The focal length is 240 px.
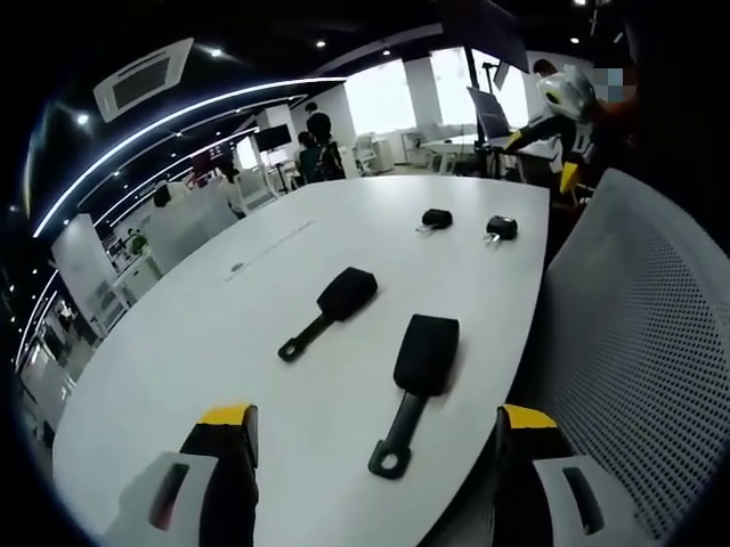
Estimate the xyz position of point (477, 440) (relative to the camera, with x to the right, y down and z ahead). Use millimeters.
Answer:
(82, 122, 156)

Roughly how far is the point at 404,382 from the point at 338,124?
539.3 cm

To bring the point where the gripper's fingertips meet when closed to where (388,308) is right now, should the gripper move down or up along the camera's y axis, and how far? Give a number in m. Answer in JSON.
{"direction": "up", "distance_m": 0.036}

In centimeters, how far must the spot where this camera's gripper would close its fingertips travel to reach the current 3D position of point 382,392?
10.5

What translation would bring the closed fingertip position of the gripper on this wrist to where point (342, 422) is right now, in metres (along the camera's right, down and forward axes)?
(-0.034, 0.062, 0.081)

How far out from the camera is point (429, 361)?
20.2 cm

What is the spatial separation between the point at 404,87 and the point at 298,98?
258.9 centimetres

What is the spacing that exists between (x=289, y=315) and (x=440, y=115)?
4.284m

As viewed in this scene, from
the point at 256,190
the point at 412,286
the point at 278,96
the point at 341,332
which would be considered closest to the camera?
the point at 341,332

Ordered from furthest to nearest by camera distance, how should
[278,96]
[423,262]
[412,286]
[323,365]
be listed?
[278,96] > [423,262] > [412,286] > [323,365]

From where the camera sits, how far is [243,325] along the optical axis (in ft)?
1.114

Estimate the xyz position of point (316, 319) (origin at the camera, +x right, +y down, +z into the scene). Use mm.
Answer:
(-76, 38, 301)

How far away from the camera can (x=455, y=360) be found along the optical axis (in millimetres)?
223

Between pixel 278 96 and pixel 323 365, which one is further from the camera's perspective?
pixel 278 96

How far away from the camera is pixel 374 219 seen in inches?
21.28

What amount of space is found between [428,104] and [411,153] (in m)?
1.011

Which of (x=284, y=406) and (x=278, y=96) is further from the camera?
(x=278, y=96)

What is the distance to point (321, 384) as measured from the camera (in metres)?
0.234

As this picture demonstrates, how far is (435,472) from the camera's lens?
14.5 centimetres

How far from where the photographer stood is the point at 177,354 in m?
0.314

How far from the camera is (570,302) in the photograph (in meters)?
0.201

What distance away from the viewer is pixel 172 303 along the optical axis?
1.575ft

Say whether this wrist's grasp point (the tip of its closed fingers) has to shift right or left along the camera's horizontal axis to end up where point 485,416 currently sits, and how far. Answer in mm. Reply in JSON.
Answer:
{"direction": "right", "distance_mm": 89}

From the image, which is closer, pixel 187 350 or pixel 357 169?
pixel 187 350

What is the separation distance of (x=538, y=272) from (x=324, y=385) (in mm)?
315

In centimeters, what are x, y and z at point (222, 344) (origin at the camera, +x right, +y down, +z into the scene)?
(-23.6, 8.4, 31.3)

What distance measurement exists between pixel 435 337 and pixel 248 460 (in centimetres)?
18.5
